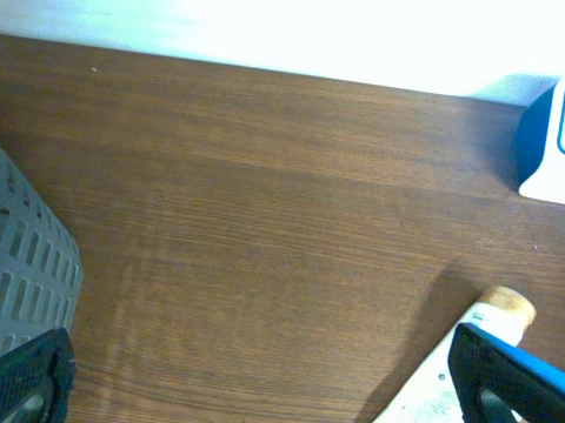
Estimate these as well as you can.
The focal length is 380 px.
Between the spot at (141, 203) and the spot at (542, 371), which is further from where the shot was taken? Return JSON.
Answer: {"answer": "spot at (141, 203)"}
Between the spot at (547, 351) and the spot at (416, 139), which is further from where the shot was taken? Return JSON.
Answer: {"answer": "spot at (416, 139)"}
What distance is the spot at (283, 215) from the camera at in cm? Return JSON.
Answer: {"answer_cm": 44.5}
Q: distance between the spot at (252, 142) and the spot at (542, 371) in cm? Return JSON.
Answer: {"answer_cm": 43.0}
the depth at the spot at (252, 142) in cm? Return JSON.
Answer: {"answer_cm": 47.7}
What's the camera's distance to the spot at (31, 28) in cm? Return JSON.
Answer: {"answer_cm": 50.6}
